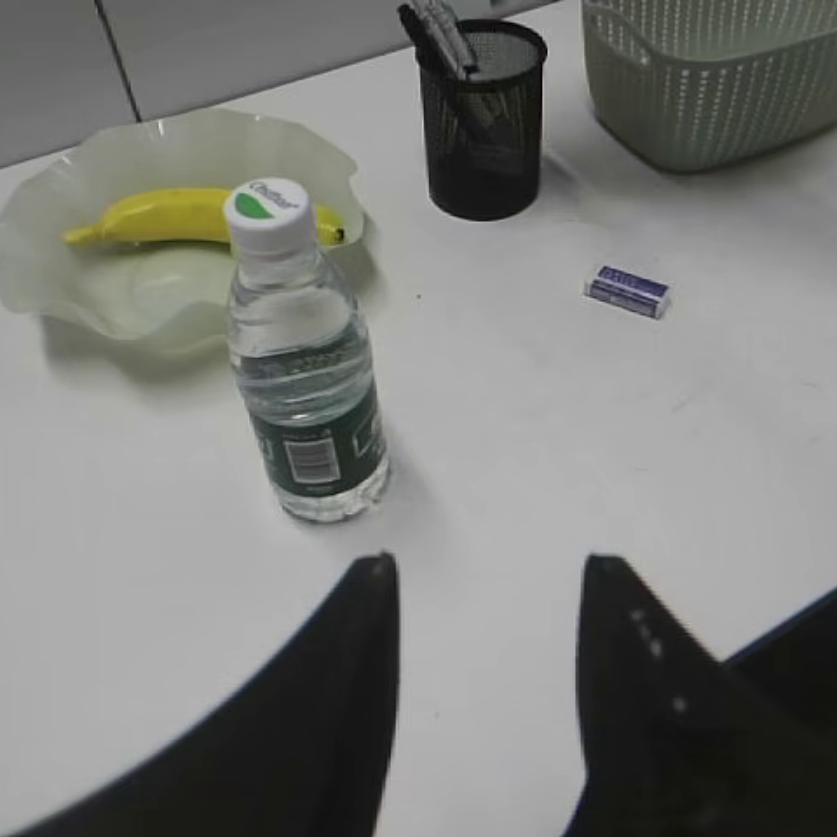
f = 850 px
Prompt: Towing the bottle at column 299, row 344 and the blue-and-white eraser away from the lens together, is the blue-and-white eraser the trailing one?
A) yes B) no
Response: B)

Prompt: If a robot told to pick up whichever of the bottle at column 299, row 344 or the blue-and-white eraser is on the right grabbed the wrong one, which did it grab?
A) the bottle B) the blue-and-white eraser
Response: A)

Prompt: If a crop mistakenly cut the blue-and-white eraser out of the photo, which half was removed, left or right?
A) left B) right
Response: B)

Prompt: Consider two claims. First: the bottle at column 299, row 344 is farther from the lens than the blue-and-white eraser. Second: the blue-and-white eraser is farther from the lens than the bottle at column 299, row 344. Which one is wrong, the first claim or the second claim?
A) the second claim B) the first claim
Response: B)

